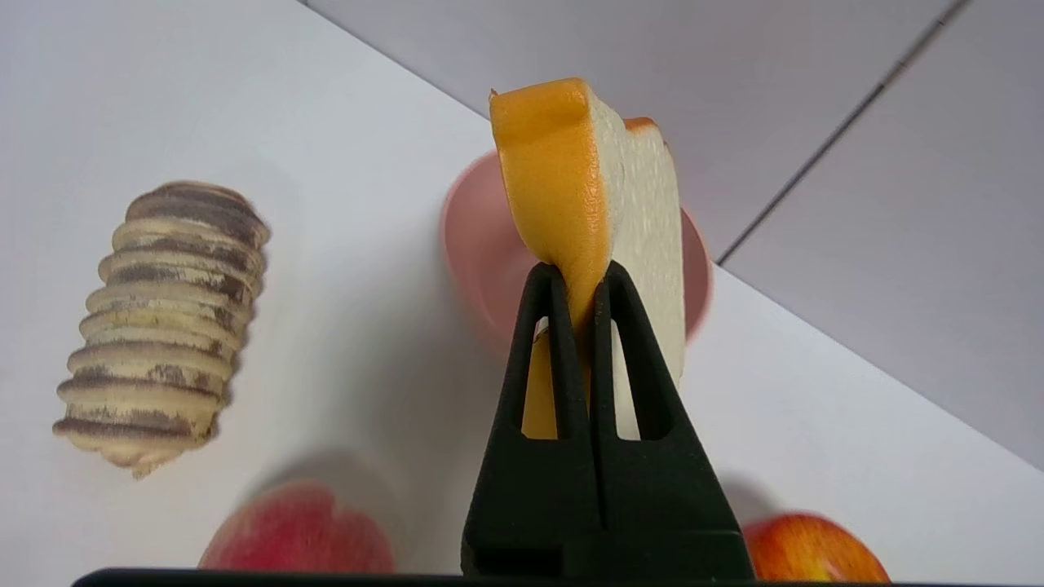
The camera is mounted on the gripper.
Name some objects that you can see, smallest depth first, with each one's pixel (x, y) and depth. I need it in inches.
1. red yellow apple: [302, 527], 7.5 in
2. red yellow apple: [798, 546], 9.0 in
3. brown striped bread roll: [164, 333], 9.4 in
4. pink bowl: [488, 261], 13.3 in

